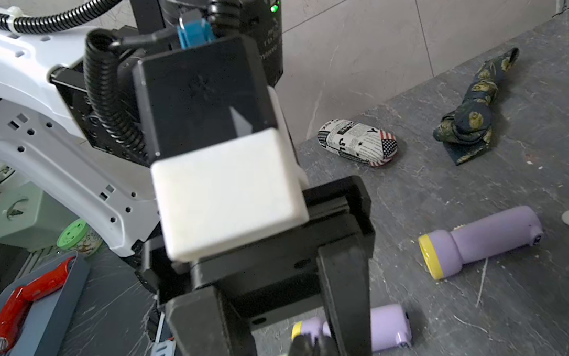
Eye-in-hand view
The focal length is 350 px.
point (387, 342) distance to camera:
35.2 centimetres.
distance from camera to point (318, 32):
64.3 centimetres.
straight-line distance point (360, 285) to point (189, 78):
9.6 centimetres.
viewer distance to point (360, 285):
13.8 centimetres.
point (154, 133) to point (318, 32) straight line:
62.0 centimetres.
